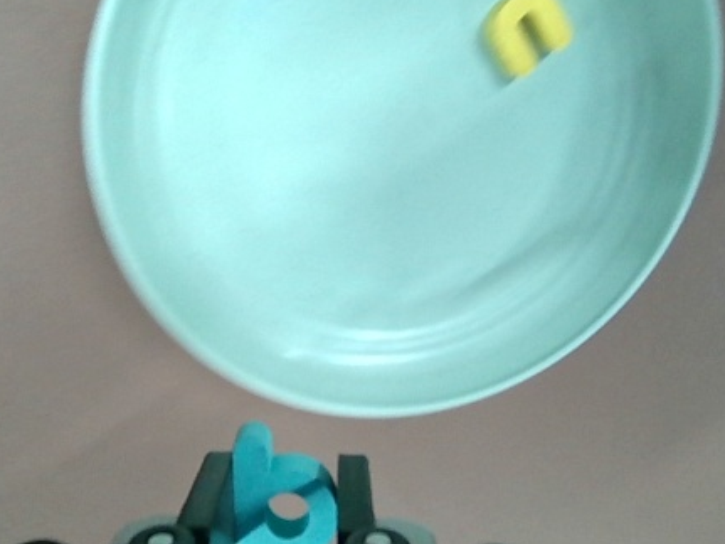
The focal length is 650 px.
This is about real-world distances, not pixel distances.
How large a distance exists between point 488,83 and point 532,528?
0.699 ft

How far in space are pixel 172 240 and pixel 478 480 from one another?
6.99 inches

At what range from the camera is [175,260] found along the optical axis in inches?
8.25

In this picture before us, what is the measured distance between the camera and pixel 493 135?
8.91 inches

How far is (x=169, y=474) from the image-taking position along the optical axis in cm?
26.3

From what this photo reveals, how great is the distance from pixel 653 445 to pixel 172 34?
0.272 m

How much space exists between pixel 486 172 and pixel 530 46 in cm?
4.4

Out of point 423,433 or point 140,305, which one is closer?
point 140,305

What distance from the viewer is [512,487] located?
303mm

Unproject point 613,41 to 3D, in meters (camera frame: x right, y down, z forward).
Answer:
(0.083, -0.076, 0.216)

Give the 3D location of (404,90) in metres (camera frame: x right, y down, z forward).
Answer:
(0.014, -0.060, 0.214)

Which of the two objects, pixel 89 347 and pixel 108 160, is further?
pixel 89 347

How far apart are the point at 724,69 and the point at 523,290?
4.19 inches

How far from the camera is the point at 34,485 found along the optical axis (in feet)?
0.826

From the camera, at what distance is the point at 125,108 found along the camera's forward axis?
0.611 feet

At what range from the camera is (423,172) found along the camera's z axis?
22.7cm

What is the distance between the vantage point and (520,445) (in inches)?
11.53

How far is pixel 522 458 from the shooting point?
0.296 m

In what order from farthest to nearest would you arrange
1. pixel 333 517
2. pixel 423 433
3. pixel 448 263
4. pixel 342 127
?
1. pixel 423 433
2. pixel 448 263
3. pixel 342 127
4. pixel 333 517

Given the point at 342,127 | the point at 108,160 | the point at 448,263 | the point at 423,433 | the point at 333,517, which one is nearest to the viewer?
the point at 333,517

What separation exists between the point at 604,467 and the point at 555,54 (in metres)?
0.193

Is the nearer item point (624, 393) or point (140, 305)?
point (140, 305)

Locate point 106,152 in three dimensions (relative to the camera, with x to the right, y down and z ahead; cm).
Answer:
(-7.4, -3.5, 18.4)
